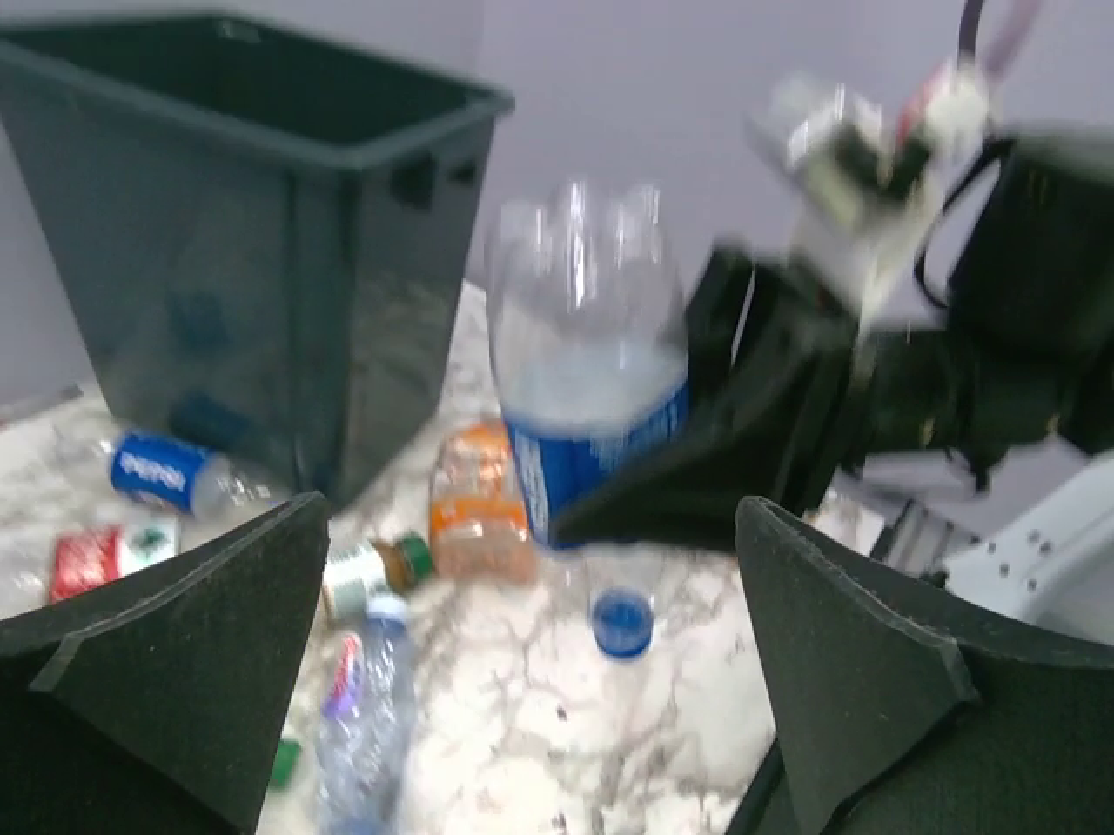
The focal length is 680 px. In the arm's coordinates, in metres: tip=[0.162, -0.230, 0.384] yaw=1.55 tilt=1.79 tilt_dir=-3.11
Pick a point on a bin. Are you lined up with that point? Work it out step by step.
Bin: at (253, 190)
Where the gripper would land if it went straight down: below the picture
Error right in the picture ≈ -0.176 m
Error up in the picture ≈ 0.314 m
Picture right, in the arm's axes = (cos(yaw), sin(yaw)) = (cos(1.55), sin(1.55)) = (0.021, 1.000)
Picture up, in the arm's axes = (-sin(yaw), cos(yaw)) = (-1.000, 0.021)
Move = error right × picture right + error up × picture up = -0.176 × (0.021, 1.000) + 0.314 × (-1.000, 0.021) = (-0.318, -0.169) m
Target = tip + move = (0.162, -0.230) + (-0.318, -0.169) = (-0.156, -0.399) m
Distance to move = √((-0.318)² + (-0.169)²) = 0.360 m
Lined up (within 0.02 m)? 0.360 ≥ 0.02, so no
